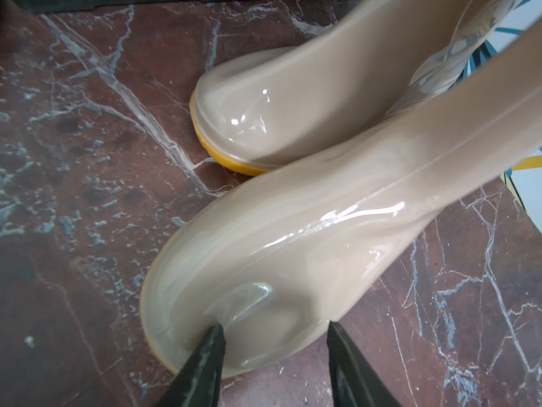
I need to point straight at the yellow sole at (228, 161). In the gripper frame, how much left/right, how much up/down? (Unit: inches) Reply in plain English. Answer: The in-plane displacement from the gripper axis to the yellow sole at (228, 161) amounts to 1.0 in to the left and 1.9 in up.
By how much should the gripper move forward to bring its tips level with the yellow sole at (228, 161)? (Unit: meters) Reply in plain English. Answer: Ignoring sideways offset, the yellow sole at (228, 161) is ahead of the fingertips along the tool axis by 0.066 m.
